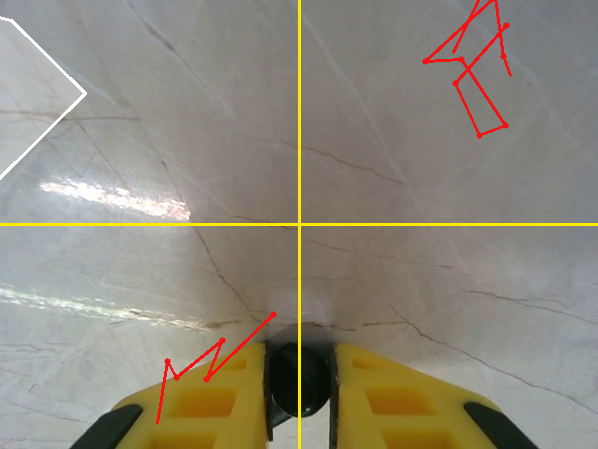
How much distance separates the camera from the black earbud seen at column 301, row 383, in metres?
0.084 metres
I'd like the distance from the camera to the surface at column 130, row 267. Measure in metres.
0.079 metres
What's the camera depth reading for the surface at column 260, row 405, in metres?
0.064 metres
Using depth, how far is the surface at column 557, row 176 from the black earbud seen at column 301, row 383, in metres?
0.068 metres
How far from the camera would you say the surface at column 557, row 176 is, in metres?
0.068 metres
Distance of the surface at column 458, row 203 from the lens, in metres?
0.071 metres
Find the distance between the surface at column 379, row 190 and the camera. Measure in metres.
0.070 metres
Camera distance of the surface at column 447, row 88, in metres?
0.060 metres
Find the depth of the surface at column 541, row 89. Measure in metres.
0.060 metres
